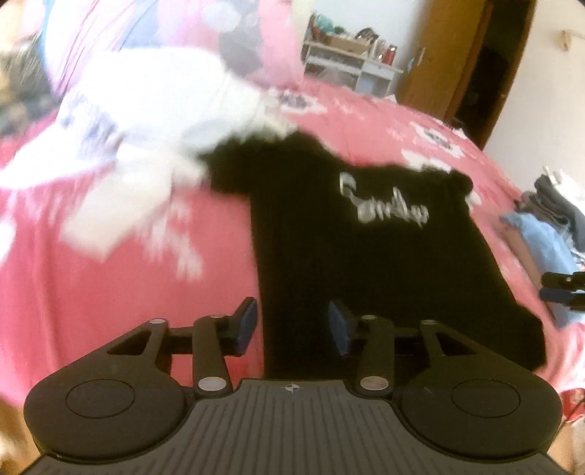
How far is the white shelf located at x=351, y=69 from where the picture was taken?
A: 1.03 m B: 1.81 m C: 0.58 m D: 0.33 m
B
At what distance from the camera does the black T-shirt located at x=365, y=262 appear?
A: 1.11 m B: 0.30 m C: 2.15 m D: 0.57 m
B
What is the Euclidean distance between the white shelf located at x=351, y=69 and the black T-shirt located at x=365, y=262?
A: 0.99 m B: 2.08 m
B
